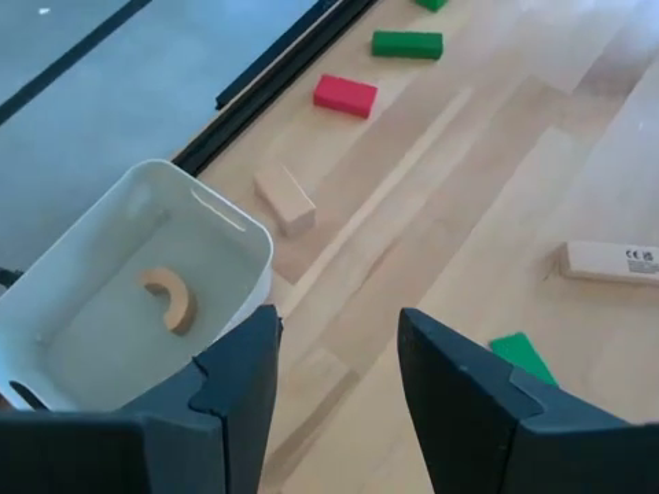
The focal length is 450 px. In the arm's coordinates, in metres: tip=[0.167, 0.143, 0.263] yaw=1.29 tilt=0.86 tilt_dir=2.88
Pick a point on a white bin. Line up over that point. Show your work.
White bin: pixel (131, 295)
Going straight down, the gripper lands at: (322, 446)
Gap right in the image ≈ -0.166 m
Gap up in the image ≈ 0.122 m
Image right, in the arm's axes = (cos(yaw), sin(yaw)) = (cos(1.29), sin(1.29)) = (0.277, 0.961)
Image up, in the arm's axes = (-sin(yaw), cos(yaw)) = (-0.961, 0.277)
Move = gap right * image right + gap up * image up = -0.166 * (0.277, 0.961) + 0.122 * (-0.961, 0.277) = (-0.163, -0.126) m
New position = tip + move = (0.167, 0.143) + (-0.163, -0.126) = (0.004, 0.017) m
Length of the move = sqrt((-0.163)^2 + (-0.126)^2) = 0.206 m
Lined up to begin with (within 0.02 m)? 0.206 >= 0.02, so no
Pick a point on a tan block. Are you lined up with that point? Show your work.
Tan block: pixel (286, 201)
Going straight down, the gripper lands at: (322, 446)
Gap right in the image ≈ -0.029 m
Gap up in the image ≈ 0.197 m
Image right, in the arm's axes = (cos(yaw), sin(yaw)) = (cos(1.29), sin(1.29)) = (0.277, 0.961)
Image up, in the arm's axes = (-sin(yaw), cos(yaw)) = (-0.961, 0.277)
Move = gap right * image right + gap up * image up = -0.029 * (0.277, 0.961) + 0.197 * (-0.961, 0.277) = (-0.197, 0.027) m
New position = tip + move = (0.167, 0.143) + (-0.197, 0.027) = (-0.030, 0.170) m
Length of the move = sqrt((-0.197)^2 + 0.027^2) = 0.199 m
Lined up (within 0.02 m)? 0.199 >= 0.02, so no
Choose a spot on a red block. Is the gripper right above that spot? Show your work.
Red block: pixel (345, 93)
Going straight down, the gripper lands at: (322, 446)
Gap right in the image ≈ 0.030 m
Gap up in the image ≈ 0.329 m
Image right, in the arm's axes = (cos(yaw), sin(yaw)) = (cos(1.29), sin(1.29)) = (0.277, 0.961)
Image up, in the arm's axes = (-sin(yaw), cos(yaw)) = (-0.961, 0.277)
Move = gap right * image right + gap up * image up = 0.030 * (0.277, 0.961) + 0.329 * (-0.961, 0.277) = (-0.308, 0.120) m
New position = tip + move = (0.167, 0.143) + (-0.308, 0.120) = (-0.141, 0.263) m
Length of the move = sqrt((-0.308)^2 + 0.120^2) = 0.331 m
Lined up (within 0.02 m)? 0.331 >= 0.02, so no
